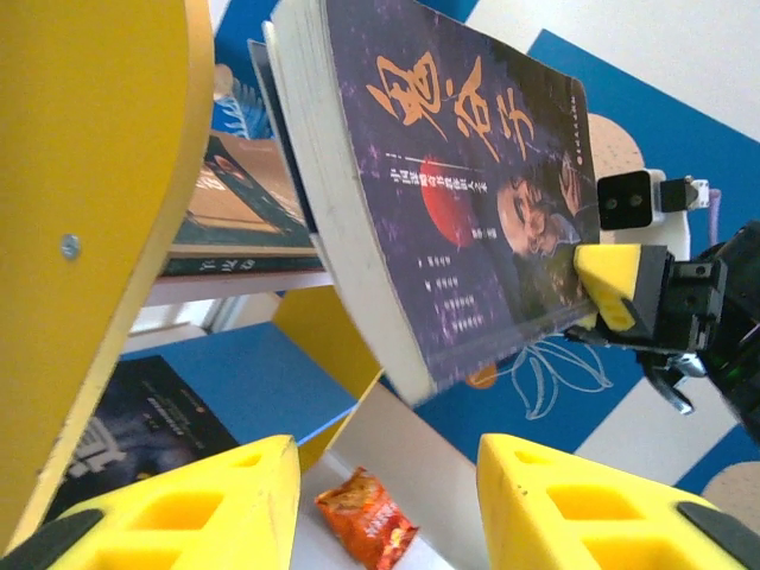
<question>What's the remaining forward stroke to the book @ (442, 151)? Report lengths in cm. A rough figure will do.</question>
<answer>Roughly 12 centimetres</answer>
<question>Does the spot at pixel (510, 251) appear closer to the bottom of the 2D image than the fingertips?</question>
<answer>No</answer>
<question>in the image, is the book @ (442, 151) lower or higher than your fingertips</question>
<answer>Higher</answer>
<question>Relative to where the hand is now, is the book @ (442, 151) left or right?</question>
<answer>Right</answer>
